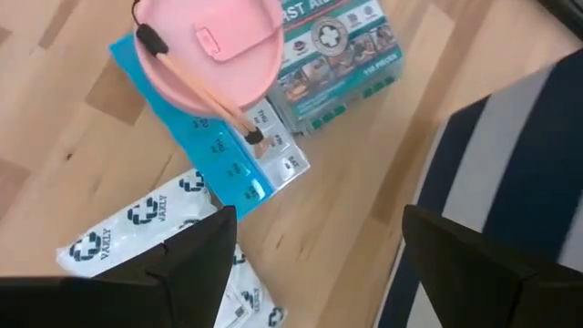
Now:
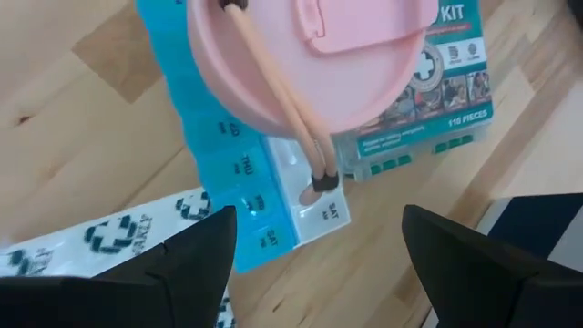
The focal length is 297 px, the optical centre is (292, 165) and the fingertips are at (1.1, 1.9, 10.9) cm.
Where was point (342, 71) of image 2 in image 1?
[239, 67]
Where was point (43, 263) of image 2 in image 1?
[108, 237]
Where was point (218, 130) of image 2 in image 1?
[193, 127]
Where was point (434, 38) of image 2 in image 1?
[333, 12]
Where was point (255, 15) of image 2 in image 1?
[177, 53]
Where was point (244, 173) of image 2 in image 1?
[219, 151]
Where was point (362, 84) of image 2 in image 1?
[253, 71]
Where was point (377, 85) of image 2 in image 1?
[263, 68]
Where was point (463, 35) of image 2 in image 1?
[356, 2]
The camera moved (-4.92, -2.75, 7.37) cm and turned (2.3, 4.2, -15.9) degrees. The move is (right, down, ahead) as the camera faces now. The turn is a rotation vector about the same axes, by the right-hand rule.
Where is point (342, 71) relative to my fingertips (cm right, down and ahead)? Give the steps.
In image 1: (239, 67)
Lens distortion: small
With the camera's turn undone = (239, 67) rotated by (-2.3, -4.2, 15.9) degrees = (245, 65)
Disparity in x = 245 - 342 = -97 px
Pixels from centre = 245 - 292 = -47 px
Depth = (focal length * move right - pixels from centre * move ahead) / disparity = (297 * (-4.92) - (-47) * 7.37) / (-97) = (-1461.24 - (-346.39)) / (-97) = -1114.85 / (-97) = 11.5 cm
Right of the camera = (x - centre x) * depth / focal length = (342 - 292) * 11.5 / 297 = 1.9 cm
Down from the camera = (y - centre y) * depth / focal length = (71 - 165) * 11.5 / 297 = -3.6 cm
From the fingertips = (right, down, depth) - fingertips = (1.9, -3.6, 11.5) - (1.1, 1.9, 10.9) = (0.8, -5.5, 0.6) cm
Between the fingers? no
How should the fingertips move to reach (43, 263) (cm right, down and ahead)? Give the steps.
In image 1: (108, 237)
Lens distortion: small
With the camera's turn undone = (108, 237) rotated by (-2.3, -4.2, 15.9) degrees = (60, 194)
Disparity in y = 194 - 263 = -69 px
Pixels from centre = 194 - 165 = 29 px
Depth = (focal length * move down - pixels from centre * move ahead) / disparity = (297 * (-2.75) - 29 * 7.37) / (-69) = (-816.75 - 213.73) / (-69) = -1030.48 / (-69) = 14.9 cm
Right of the camera: about -12.7 cm
Down from the camera: about 5.0 cm
From the fingertips = (right, down, depth) - fingertips = (-12.7, 5.0, 14.9) - (1.1, 1.9, 10.9) = (-13.8, 3.1, 4.0) cm
Between the fingers? no
